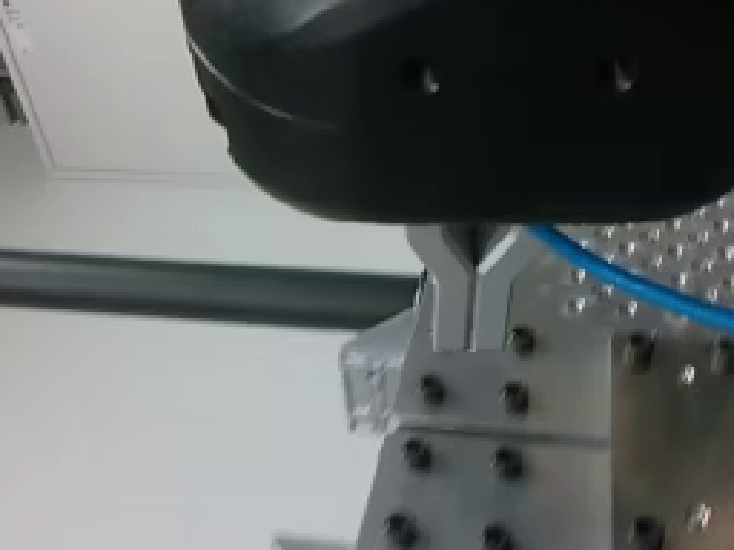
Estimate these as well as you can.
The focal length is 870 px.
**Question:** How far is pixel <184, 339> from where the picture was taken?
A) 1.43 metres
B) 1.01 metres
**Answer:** A

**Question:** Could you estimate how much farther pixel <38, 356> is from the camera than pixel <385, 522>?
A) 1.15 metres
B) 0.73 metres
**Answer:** A

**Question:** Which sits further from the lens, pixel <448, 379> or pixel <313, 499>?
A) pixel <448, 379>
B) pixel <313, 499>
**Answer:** B

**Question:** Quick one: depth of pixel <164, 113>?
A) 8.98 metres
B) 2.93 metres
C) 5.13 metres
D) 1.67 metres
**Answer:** D

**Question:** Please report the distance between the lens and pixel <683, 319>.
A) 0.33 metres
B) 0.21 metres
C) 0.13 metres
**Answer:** A

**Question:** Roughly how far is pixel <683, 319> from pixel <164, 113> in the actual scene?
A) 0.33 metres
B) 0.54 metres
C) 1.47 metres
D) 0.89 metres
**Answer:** C

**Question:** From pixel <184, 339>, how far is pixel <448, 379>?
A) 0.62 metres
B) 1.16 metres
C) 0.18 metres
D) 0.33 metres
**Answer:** B

